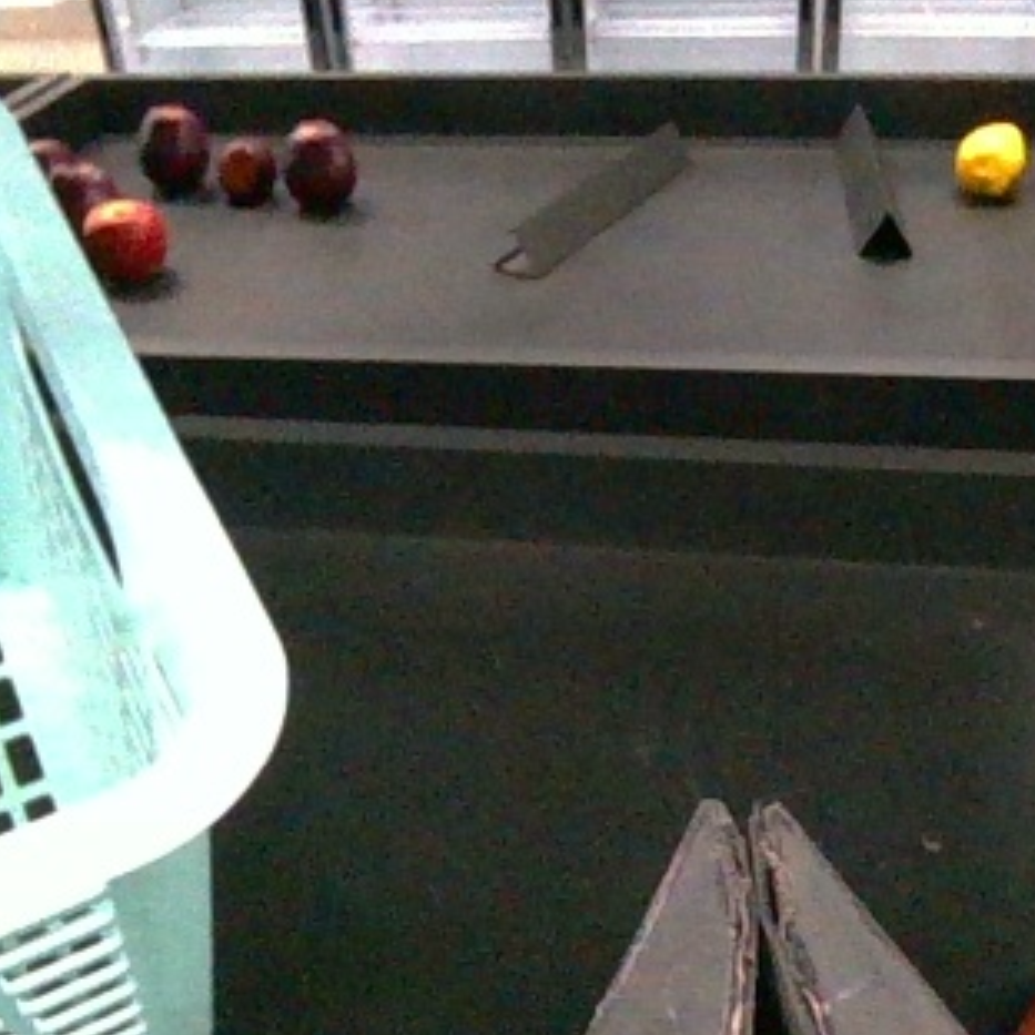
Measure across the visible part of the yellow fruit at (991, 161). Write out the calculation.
True size ≈ 8.4 cm
Endpoints: (991, 121), (991, 204)
Size in the image = 204 − 121 = 83 px
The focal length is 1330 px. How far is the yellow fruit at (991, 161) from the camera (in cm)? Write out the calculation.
Distance = focal length × true size ÷ size in the image = 1330 × 8.4 ÷ 83 = 134.6 cm
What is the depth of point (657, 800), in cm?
65.5
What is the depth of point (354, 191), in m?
1.37
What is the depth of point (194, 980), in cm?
33.0
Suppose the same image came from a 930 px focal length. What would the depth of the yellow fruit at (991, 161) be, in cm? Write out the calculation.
Distance = focal length × true size ÷ size in the image = 930 × 8.4 ÷ 83 = 94.1 cm
